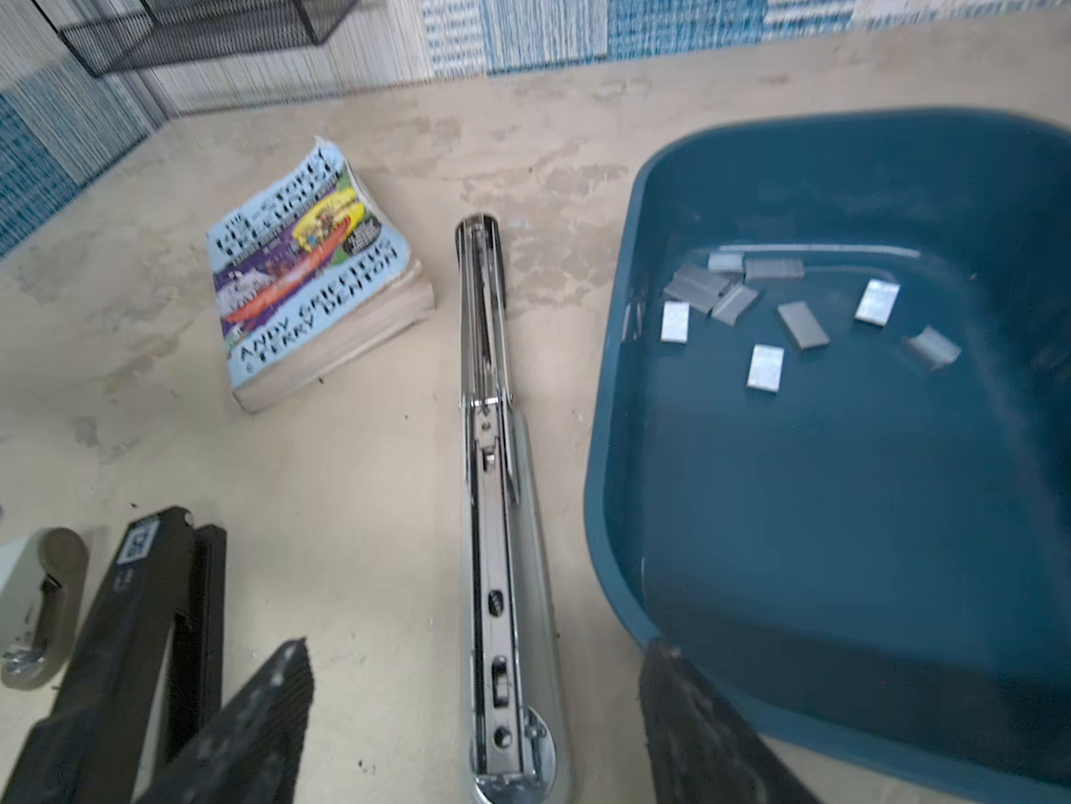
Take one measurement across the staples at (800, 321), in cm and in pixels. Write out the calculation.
Actual span ≈ 2.5 cm
Edge pixels: (788, 303), (817, 347)
Span in the image = √((817 - 788)² + (347 - 303)²) = 53 px
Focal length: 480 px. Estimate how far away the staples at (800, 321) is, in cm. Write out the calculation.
Distance from the camera = focal length × actual span / span in the image = 480 × 2.5 / 53 = 22.6 cm
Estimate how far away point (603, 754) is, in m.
0.159
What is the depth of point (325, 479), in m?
0.249
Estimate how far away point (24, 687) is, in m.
0.215
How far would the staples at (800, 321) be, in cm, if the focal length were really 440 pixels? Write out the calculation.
Distance from the camera = focal length × actual span / span in the image = 440 × 2.5 / 53 = 20.8 cm
